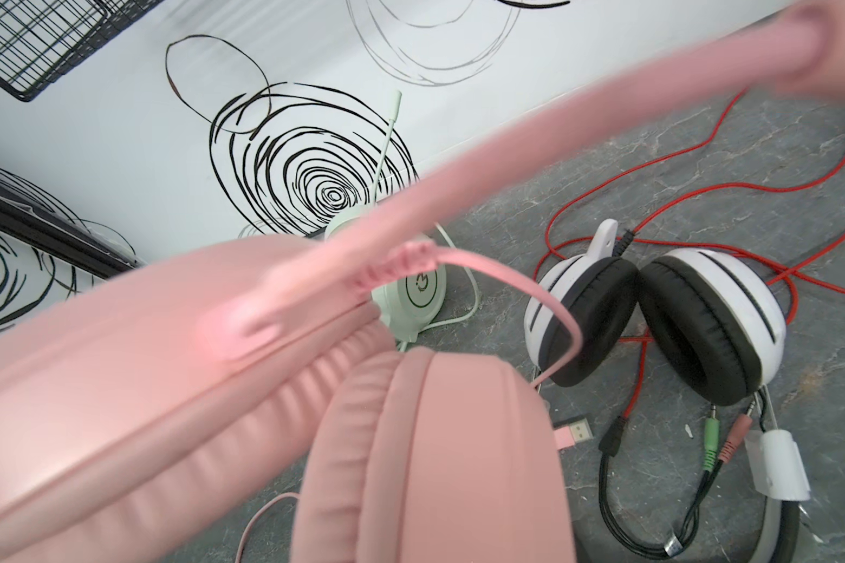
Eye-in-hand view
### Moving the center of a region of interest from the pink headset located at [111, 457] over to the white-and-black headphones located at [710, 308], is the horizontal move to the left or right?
right

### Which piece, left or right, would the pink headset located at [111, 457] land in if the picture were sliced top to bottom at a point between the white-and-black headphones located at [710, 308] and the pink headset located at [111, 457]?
left

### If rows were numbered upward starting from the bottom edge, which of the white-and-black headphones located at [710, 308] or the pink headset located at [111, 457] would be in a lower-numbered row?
the pink headset

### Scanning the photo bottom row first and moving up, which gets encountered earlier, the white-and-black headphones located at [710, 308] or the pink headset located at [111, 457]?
the pink headset

